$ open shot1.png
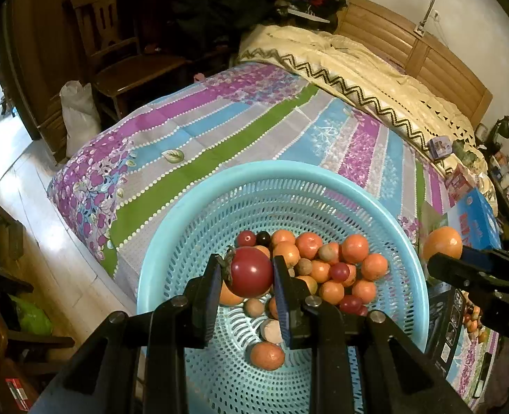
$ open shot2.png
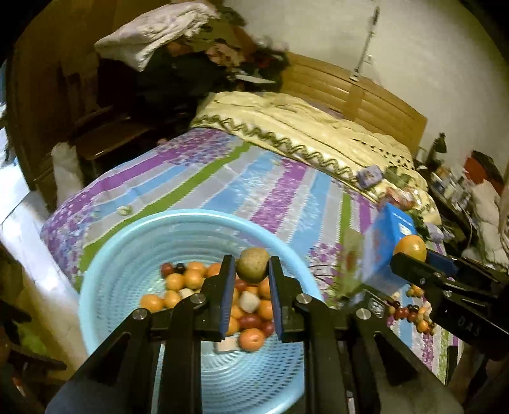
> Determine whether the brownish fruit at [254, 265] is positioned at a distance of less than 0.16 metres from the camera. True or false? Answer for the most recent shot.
true
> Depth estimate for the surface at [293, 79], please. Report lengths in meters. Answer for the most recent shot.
The depth is 1.470 metres.
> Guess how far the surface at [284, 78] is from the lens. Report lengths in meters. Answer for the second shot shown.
Its depth is about 1.494 metres.
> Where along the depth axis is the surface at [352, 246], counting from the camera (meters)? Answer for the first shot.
The depth is 0.284 metres.
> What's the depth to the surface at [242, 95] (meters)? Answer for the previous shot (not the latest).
The surface at [242, 95] sits about 0.544 metres away.
